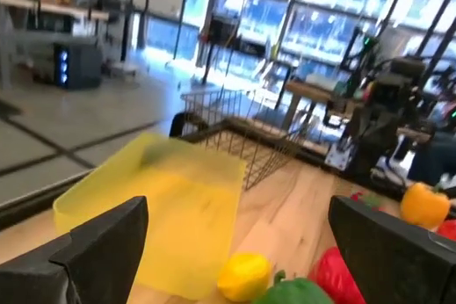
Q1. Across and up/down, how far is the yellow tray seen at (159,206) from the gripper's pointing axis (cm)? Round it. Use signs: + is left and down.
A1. 9, 16

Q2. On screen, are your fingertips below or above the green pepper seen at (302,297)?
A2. above

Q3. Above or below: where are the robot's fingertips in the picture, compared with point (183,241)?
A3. above

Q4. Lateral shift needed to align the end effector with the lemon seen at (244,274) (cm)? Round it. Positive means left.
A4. -2

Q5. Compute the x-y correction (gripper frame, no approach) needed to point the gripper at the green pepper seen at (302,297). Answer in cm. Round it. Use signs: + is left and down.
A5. -7, 14

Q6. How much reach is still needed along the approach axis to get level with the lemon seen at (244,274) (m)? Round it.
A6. 0.14

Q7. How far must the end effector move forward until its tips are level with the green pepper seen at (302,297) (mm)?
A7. 96

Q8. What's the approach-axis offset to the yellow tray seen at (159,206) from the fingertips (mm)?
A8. 285

